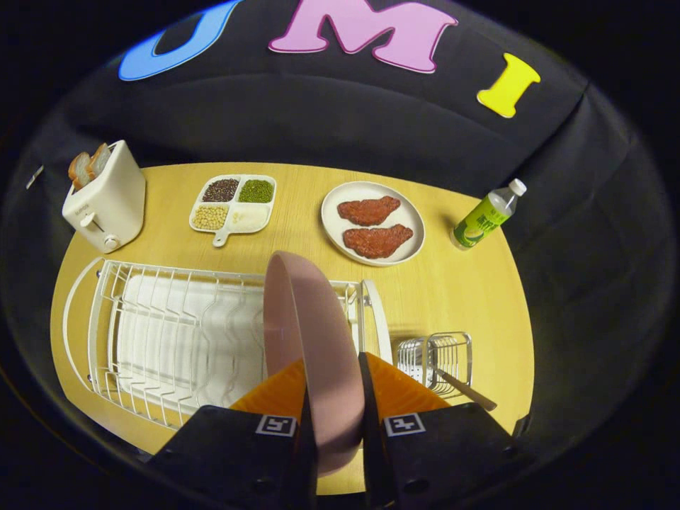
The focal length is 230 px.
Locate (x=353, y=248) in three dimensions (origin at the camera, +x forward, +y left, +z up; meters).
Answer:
(0.390, -0.022, 0.012)

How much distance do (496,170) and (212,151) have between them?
2.861ft

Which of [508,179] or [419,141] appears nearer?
[419,141]

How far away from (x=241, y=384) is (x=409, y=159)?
675 mm

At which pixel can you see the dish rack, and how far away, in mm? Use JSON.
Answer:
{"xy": [166, 333], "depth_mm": 252}

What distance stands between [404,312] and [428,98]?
0.53m

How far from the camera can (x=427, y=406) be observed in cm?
7.2

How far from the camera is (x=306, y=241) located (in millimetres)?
394

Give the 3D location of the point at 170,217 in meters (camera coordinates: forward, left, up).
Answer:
(0.367, 0.337, 0.089)

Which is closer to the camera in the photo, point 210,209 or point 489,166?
point 210,209

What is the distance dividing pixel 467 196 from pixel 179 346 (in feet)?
2.45

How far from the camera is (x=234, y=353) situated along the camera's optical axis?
0.26 m

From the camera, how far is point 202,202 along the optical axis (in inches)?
15.32

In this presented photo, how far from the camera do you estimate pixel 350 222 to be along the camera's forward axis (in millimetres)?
428

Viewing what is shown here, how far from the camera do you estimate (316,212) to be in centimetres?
43.1

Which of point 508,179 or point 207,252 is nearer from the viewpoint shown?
point 207,252

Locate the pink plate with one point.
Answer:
(308, 333)

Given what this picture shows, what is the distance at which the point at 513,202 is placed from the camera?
31.9cm

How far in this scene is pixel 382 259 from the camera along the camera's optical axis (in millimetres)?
392
